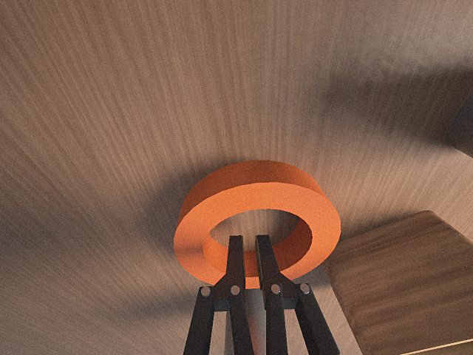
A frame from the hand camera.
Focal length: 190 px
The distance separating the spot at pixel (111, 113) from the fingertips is 11.2 cm.
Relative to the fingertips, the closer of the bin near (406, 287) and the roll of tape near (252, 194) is the roll of tape.
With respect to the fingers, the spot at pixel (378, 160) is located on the right.
